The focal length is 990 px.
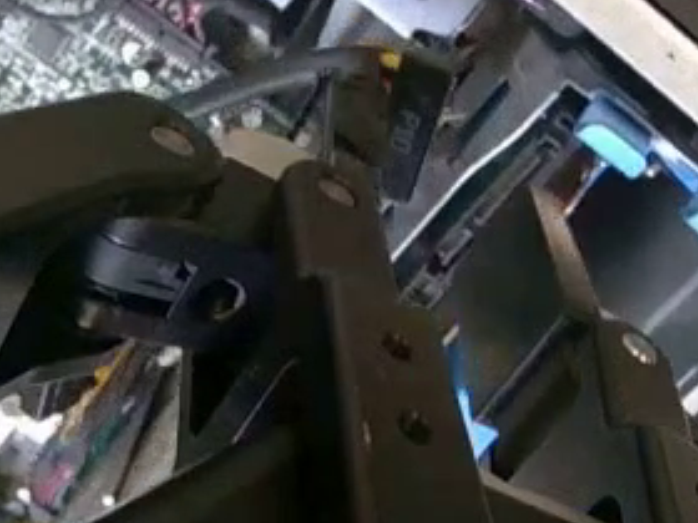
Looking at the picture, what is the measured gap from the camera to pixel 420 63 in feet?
0.478

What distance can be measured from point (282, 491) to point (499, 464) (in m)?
0.050

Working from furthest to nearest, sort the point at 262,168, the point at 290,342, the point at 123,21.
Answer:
the point at 123,21
the point at 262,168
the point at 290,342

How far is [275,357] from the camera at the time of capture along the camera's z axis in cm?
10.0

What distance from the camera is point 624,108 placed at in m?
0.203

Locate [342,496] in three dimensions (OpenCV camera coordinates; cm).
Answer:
(0.0, 1.7, 7.4)

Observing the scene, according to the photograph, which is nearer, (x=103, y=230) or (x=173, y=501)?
(x=173, y=501)

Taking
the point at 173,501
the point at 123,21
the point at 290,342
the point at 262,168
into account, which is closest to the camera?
the point at 173,501

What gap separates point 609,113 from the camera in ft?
0.670

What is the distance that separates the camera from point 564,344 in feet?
0.394

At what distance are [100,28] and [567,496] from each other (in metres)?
0.275

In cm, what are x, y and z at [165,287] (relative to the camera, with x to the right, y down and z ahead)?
(-1.9, 0.3, 10.5)

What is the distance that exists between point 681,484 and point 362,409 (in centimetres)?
3.3

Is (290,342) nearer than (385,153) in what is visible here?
Yes

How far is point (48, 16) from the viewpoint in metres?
0.336

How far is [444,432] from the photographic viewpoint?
0.273ft

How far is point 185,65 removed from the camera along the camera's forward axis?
13.34 inches

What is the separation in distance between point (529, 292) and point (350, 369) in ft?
0.172

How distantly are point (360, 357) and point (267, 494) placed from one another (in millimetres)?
14

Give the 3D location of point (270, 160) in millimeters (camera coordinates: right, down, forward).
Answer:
(-10, -13, 125)

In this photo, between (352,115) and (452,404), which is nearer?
(452,404)

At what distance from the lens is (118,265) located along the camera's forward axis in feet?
0.337
